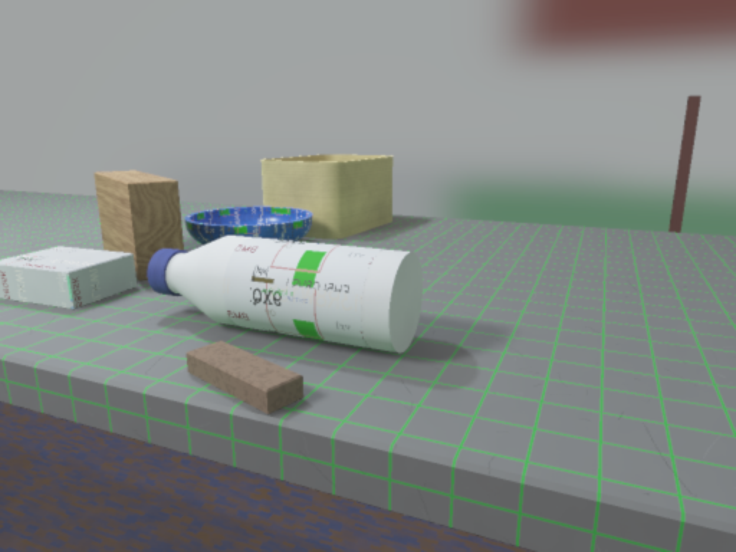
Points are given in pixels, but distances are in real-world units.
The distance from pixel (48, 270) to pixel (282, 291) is 184 mm.
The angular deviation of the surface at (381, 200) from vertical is 0 degrees.
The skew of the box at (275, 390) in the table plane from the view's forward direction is 49 degrees.
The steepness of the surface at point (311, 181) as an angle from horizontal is 90 degrees.
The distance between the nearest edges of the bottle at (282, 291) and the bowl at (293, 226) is 119 mm.
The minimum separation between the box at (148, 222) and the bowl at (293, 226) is 25 mm.
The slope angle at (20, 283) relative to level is 90 degrees.
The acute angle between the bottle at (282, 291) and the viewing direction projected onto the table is 67 degrees.
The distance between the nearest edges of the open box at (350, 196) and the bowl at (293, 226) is 12 mm.
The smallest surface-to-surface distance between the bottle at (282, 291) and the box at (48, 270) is 60 mm.
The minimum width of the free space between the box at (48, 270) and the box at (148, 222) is 13 mm.
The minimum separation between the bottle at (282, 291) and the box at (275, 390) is 27 mm.
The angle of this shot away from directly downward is 75 degrees.
